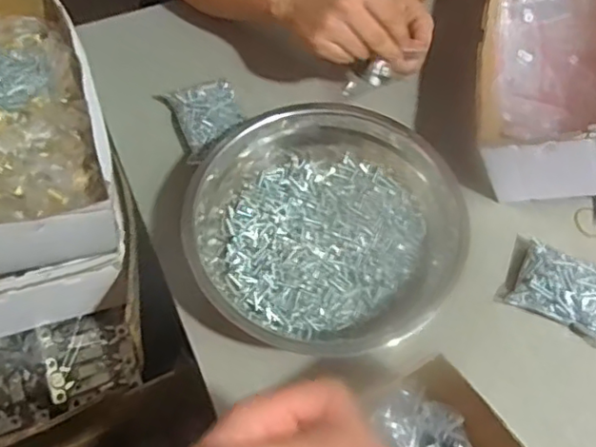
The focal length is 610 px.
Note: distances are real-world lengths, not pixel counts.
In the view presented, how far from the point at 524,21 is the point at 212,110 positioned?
0.367m

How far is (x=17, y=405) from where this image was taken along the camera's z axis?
26.16 inches

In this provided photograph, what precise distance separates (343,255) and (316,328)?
0.252 ft

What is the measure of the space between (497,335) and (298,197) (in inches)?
9.55

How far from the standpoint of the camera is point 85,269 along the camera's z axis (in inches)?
23.89

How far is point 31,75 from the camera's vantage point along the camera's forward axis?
65.1 centimetres

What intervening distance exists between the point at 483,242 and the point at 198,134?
1.026ft

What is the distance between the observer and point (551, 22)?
69.8 centimetres

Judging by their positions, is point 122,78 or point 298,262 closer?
point 298,262

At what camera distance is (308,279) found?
1.885 feet

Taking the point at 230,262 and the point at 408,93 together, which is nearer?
the point at 230,262

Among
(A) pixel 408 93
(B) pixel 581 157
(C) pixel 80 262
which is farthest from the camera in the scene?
(A) pixel 408 93

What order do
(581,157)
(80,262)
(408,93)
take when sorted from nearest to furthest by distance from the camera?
(581,157)
(80,262)
(408,93)

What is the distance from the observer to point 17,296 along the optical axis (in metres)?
0.596

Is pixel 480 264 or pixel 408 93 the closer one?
pixel 480 264

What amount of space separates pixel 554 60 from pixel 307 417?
0.540 meters

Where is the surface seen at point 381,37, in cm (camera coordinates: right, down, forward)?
(8.0, -17.2, 58.0)

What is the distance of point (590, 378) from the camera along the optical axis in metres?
0.557

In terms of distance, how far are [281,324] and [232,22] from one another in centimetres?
35.5

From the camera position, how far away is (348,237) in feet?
1.956

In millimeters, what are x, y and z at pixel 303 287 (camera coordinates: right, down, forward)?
(7, 62, 569)

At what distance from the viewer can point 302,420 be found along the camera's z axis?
327 mm

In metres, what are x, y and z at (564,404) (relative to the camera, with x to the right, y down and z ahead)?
(0.251, 0.171, 0.552)
